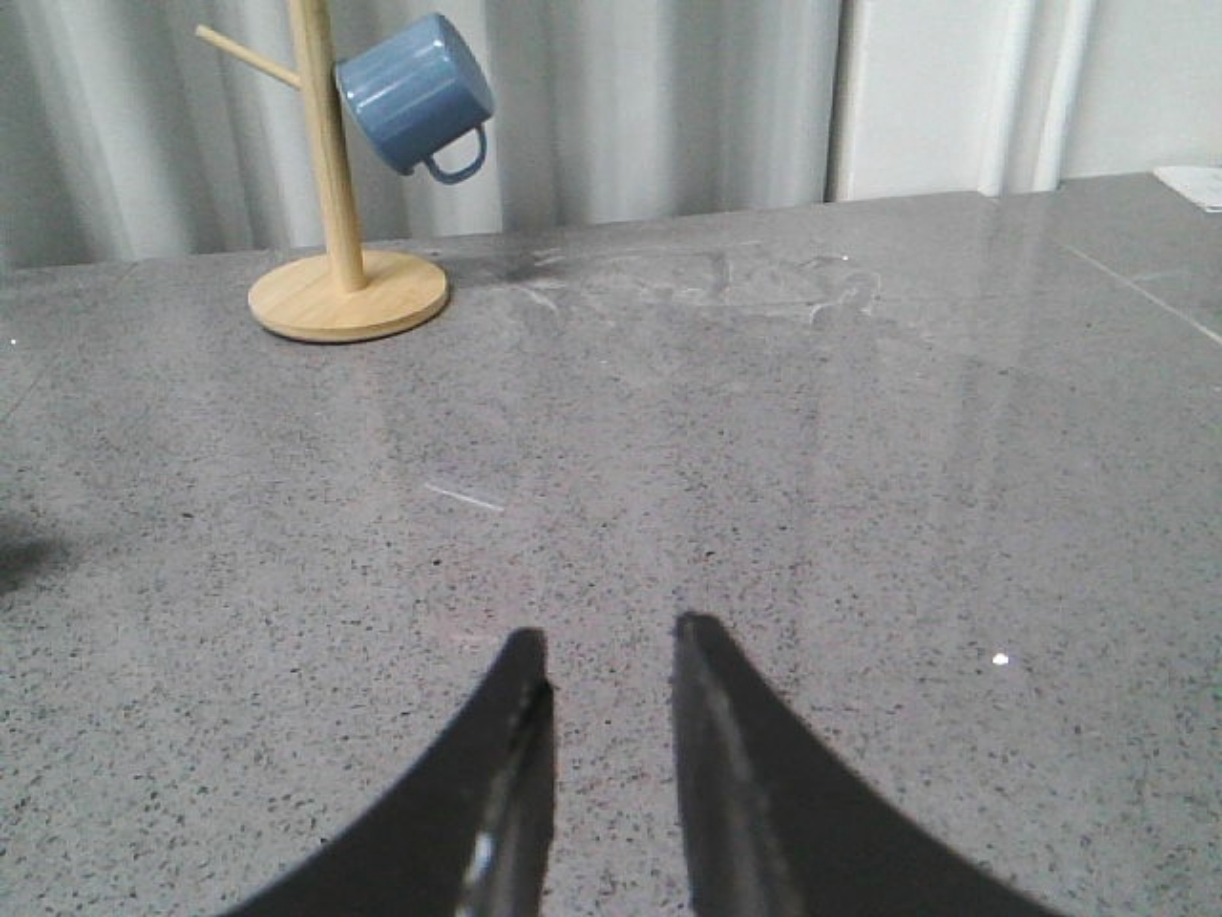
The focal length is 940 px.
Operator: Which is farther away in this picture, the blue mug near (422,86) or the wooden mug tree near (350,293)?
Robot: the wooden mug tree
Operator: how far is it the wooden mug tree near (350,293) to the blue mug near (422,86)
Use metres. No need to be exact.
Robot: roughly 0.15m
